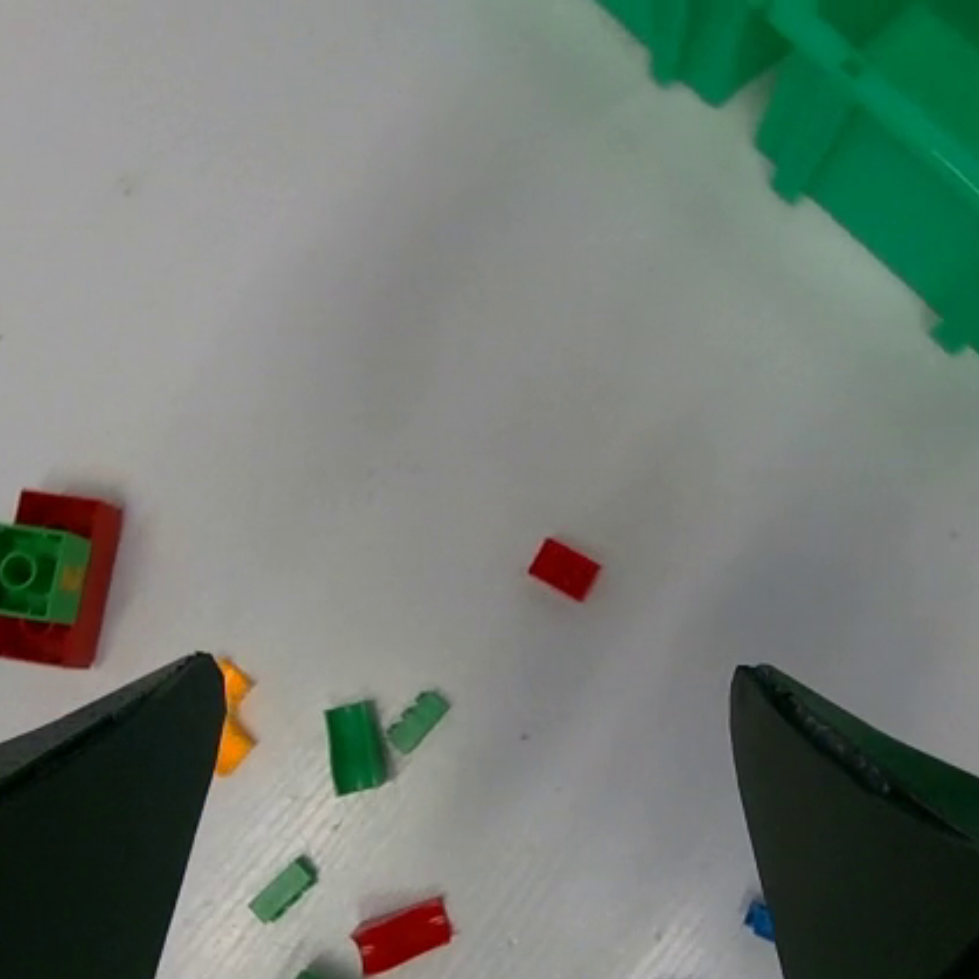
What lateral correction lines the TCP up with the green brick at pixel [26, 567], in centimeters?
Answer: Left: 17.0 cm
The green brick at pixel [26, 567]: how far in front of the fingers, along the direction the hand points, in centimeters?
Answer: 12.5 cm
